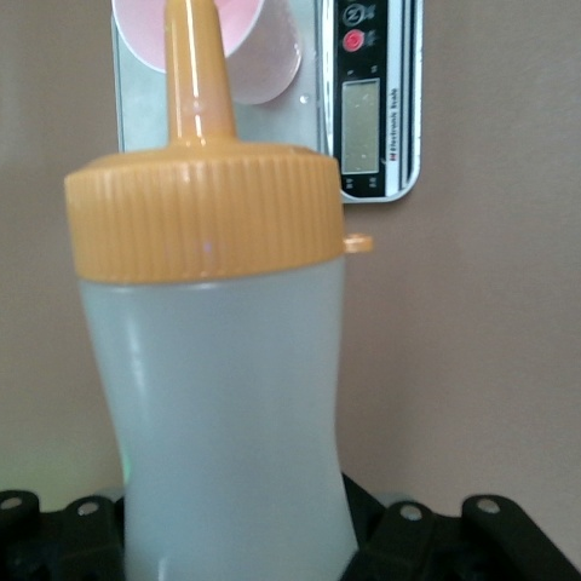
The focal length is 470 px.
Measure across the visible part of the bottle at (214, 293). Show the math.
Physical span ≈ 5.9 cm
Edge pixels: (84, 307), (343, 281)
Span in the image = √((343 − 84)² + (307 − 281)²) = 260 px
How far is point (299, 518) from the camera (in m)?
0.109
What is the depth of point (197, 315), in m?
0.094
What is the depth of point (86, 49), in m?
0.362
